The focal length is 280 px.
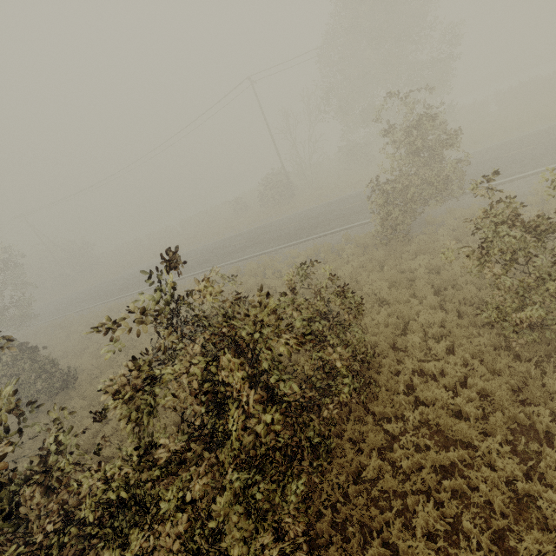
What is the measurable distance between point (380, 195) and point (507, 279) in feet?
23.6

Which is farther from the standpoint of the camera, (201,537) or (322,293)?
(322,293)

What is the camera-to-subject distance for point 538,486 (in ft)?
15.5

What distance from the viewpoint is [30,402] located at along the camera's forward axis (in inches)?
209

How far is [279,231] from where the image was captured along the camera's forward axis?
2239cm

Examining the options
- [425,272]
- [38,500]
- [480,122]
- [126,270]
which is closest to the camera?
[38,500]

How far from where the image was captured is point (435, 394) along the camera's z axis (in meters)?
6.54

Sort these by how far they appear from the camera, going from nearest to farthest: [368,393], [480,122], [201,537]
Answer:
[201,537]
[368,393]
[480,122]

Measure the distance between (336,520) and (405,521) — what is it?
1.28m

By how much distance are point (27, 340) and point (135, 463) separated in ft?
100

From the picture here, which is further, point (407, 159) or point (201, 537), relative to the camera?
point (407, 159)

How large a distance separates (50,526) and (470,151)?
2735 centimetres

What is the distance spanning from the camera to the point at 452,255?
21.3 feet

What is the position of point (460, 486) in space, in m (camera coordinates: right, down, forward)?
(3.46, 3.93, 5.25)

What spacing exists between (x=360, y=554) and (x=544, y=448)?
12.8ft

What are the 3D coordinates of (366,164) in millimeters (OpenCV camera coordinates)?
(8921, -11470, 28125)

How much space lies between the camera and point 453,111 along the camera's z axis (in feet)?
83.0

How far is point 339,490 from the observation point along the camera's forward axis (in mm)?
5906

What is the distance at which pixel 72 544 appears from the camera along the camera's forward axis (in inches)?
175

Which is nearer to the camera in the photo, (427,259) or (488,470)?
(488,470)

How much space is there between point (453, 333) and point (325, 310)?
4.31 metres

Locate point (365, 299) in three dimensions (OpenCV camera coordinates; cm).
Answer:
(331, 81, 1053)
